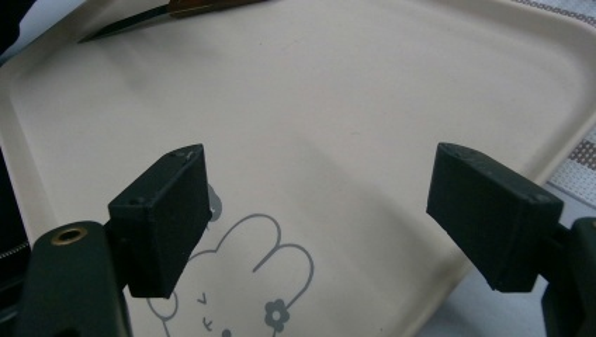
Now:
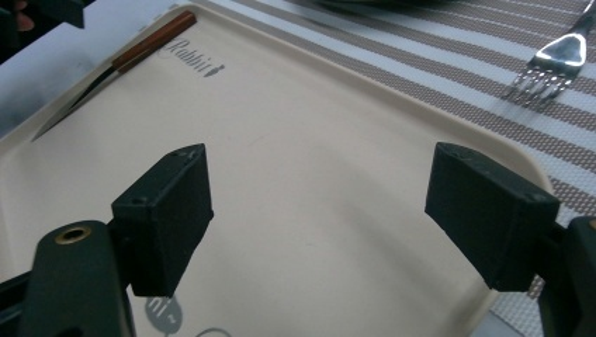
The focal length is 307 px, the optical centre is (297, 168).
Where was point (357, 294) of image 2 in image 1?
[409, 174]
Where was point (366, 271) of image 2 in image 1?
[417, 154]
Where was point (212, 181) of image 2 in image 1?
[245, 85]
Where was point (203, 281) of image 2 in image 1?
[241, 174]
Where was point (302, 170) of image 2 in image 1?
[342, 68]
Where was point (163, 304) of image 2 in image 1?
hidden
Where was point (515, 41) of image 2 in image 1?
out of view
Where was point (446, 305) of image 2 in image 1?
hidden
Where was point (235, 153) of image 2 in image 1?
[267, 58]
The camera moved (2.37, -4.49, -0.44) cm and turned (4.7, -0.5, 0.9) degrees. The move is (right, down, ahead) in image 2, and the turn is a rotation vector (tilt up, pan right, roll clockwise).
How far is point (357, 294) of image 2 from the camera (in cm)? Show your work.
In image 1: (409, 174)
Lens distortion: small
Without the rotation = (409, 174) rotated by (-4.7, 0.5, -0.9) degrees = (413, 198)
Parallax in y = 198 - 294 = -96 px
Pixels from centre = 198 - 168 = 30 px
Depth = (focal length * move down - pixels from centre * move ahead) / parallax = (307 * (-4.49) - 30 * (-0.44)) / (-96) = (-1378.43 - (-13.2)) / (-96) = -1365.23 / (-96) = 14.2 cm
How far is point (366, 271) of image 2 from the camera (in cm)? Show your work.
In image 1: (417, 154)
Lens distortion: small
Without the rotation = (417, 154) rotated by (-4.7, 0.5, -0.9) degrees = (420, 177)
Parallax in y = 177 - 271 = -94 px
Pixels from centre = 177 - 168 = 9 px
Depth = (focal length * move down - pixels from centre * move ahead) / parallax = (307 * (-4.49) - 9 * (-0.44)) / (-94) = (-1378.43 - (-3.96)) / (-94) = -1374.47 / (-94) = 14.6 cm
